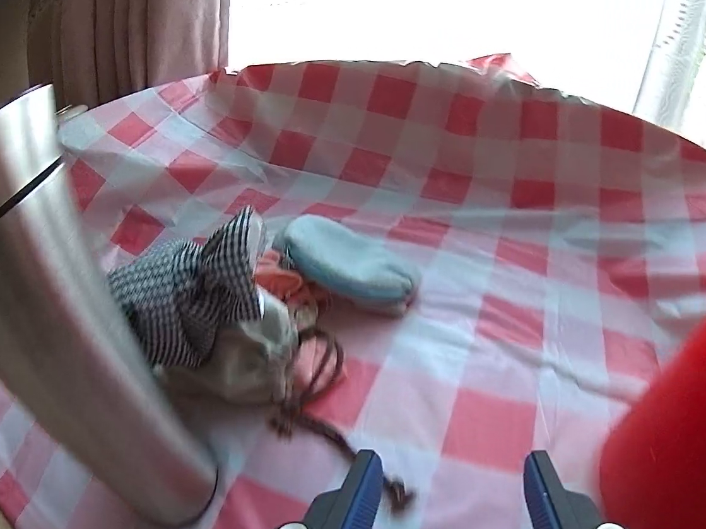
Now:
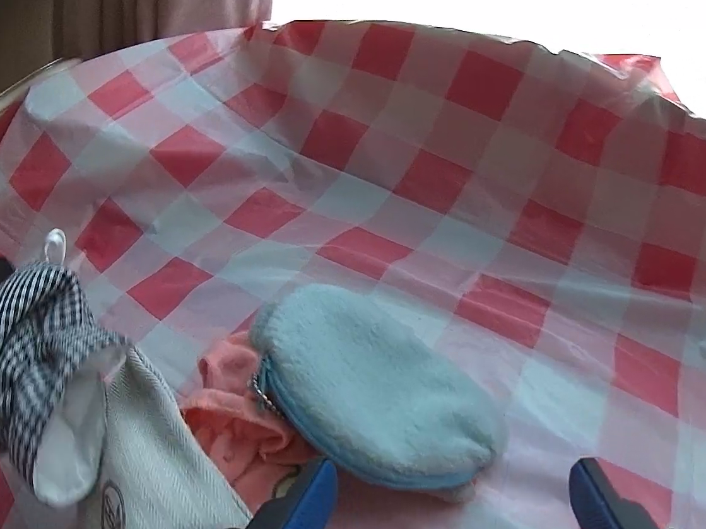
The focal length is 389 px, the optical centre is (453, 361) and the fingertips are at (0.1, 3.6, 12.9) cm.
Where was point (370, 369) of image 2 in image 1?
[342, 249]
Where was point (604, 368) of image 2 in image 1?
[489, 255]
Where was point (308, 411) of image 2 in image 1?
[313, 262]
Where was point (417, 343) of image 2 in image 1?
[365, 240]
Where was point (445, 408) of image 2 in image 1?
[383, 262]
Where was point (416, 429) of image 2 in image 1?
[368, 269]
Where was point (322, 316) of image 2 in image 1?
[314, 226]
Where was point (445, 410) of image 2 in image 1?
[383, 263]
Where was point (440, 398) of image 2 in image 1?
[379, 259]
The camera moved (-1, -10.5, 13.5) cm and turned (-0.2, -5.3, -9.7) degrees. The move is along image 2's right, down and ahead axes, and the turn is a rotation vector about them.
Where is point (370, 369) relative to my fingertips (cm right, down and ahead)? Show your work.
In image 1: (342, 249)
Lens distortion: too large to triangulate
Depth ≈ 15.7 cm
Right of the camera = (x - centre x) · depth / focal length = (370 - 453) · 15.7 / 389 = -3.3 cm
Down from the camera = (y - centre y) · depth / focal length = (369 - 361) · 15.7 / 389 = 0.3 cm
From the fingertips = (right, down, depth) - fingertips = (-3.3, 0.3, 15.7) - (0.1, 3.6, 12.9) = (-3.4, -3.3, 2.8) cm
Would the fingertips close on that exact spot? no
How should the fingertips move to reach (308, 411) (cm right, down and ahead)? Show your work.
In image 1: (313, 262)
Lens distortion: too large to triangulate
Depth ≈ 13.5 cm
Right of the camera ≈ -5.3 cm
Down from the camera ≈ 1.8 cm
From the fingertips = (right, down, depth) - fingertips = (-5.3, 1.8, 13.5) - (0.1, 3.6, 12.9) = (-5.4, -1.8, 0.6) cm
Would the fingertips close on that exact spot? no
